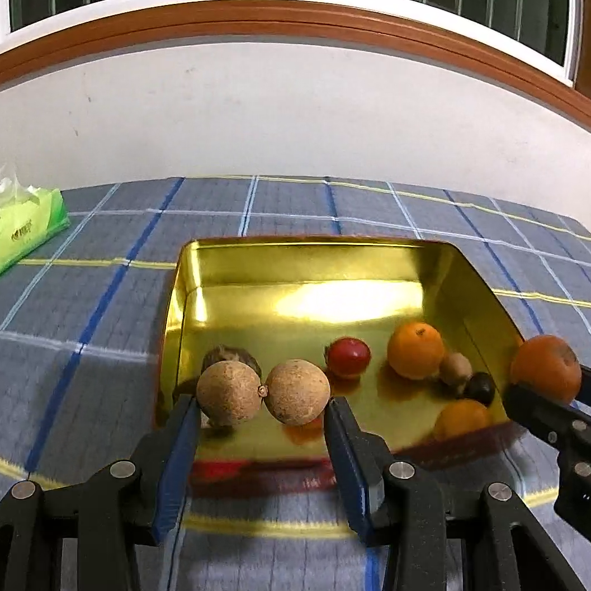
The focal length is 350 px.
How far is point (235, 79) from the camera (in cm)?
48.0
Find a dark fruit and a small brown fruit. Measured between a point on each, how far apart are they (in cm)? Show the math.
Dark fruit: pixel (347, 355), depth ≈ 21.4 cm
Small brown fruit: pixel (297, 398), depth ≈ 11.0 cm
Gap in the image plane ≈ 4.3 cm
Depth gap = 21.4 − 11.0 = 10.4 cm
Distance = √(gap in the image plane² + depth gap²) = √(4.3² + 10.4²) = 11.3 cm
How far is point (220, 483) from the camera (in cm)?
14.9
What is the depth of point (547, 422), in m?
0.102
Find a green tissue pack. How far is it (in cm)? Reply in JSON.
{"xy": [14, 219], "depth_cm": 30.3}
